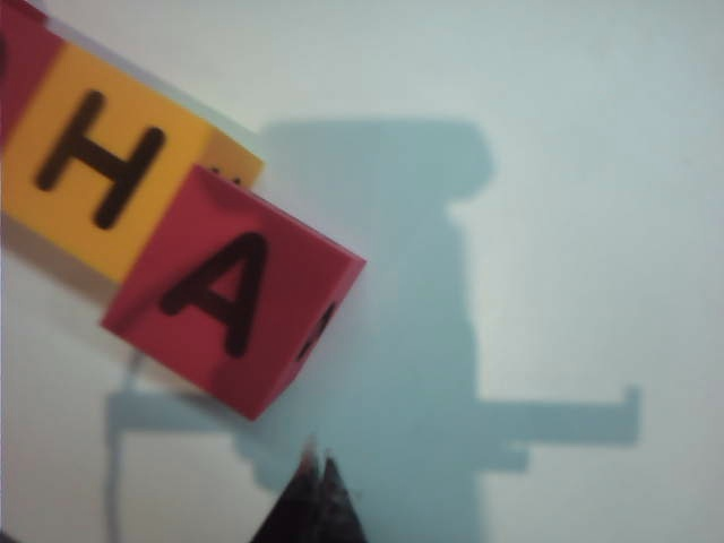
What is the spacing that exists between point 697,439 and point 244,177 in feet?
0.588

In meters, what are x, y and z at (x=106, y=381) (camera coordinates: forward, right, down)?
(0.185, -0.094, 0.040)

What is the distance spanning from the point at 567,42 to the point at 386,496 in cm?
17.1

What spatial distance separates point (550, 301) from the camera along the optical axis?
0.589ft

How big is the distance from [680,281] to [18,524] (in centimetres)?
25.2

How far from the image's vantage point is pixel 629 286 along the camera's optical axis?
0.179 m

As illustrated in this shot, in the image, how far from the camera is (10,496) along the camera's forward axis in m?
0.187

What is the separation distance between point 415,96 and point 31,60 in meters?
0.115

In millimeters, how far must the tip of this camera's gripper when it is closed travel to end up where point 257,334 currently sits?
50

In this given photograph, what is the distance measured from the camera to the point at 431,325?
0.181 meters

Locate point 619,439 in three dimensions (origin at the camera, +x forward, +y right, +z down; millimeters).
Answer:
(179, 87, 59)

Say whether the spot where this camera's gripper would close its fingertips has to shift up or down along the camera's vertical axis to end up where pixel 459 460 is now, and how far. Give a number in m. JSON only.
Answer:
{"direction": "down", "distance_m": 0.030}

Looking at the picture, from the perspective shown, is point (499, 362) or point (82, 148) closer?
point (82, 148)

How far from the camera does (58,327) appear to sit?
0.608 ft

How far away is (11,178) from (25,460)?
0.358 feet

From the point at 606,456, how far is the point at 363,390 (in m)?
0.087

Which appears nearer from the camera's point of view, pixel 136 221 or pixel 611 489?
pixel 136 221

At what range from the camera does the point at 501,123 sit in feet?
0.590

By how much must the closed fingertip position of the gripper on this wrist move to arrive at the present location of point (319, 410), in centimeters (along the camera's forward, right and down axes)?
(8.7, -0.8, 1.3)

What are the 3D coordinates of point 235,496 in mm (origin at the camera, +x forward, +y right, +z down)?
(184, -47, 81)

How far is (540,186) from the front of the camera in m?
0.179

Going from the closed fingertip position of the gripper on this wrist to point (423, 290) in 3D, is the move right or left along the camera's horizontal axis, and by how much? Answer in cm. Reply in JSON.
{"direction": "right", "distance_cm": 2.8}

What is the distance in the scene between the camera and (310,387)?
183 mm

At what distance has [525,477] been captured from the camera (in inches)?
7.11

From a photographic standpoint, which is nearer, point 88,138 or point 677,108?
point 88,138
